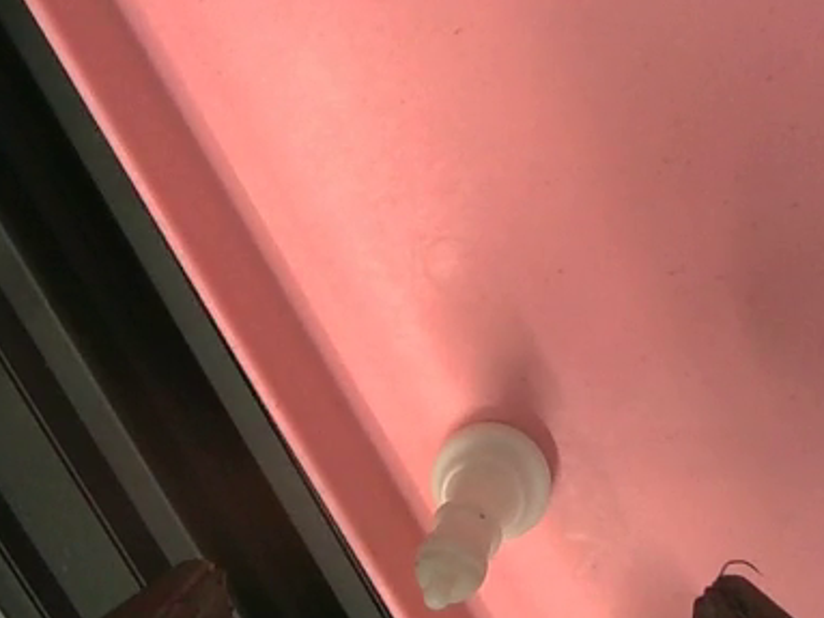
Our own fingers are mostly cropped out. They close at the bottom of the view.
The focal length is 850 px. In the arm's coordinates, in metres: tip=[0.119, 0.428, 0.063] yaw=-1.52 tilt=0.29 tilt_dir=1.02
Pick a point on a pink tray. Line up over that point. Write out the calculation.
Pink tray: at (685, 141)
Spot straight below the gripper: (531, 467)
Offset right in the image ≈ 0.020 m
Offset up in the image ≈ 0.049 m
Image right, in the arm's axes = (cos(yaw), sin(yaw)) = (cos(-1.52), sin(-1.52)) = (0.051, -0.999)
Image up, in the arm's axes = (-sin(yaw), cos(yaw)) = (0.999, 0.051)
Move = offset right * image right + offset up * image up = 0.020 * (0.051, -0.999) + 0.049 * (0.999, 0.051) = (0.050, -0.017) m
New position = tip + move = (0.119, 0.428) + (0.050, -0.017) = (0.169, 0.411) m
Length of the move = sqrt(0.050^2 + (-0.017)^2) = 0.053 m
Lined up already (within 0.02 m)? 0.053 >= 0.02, so no
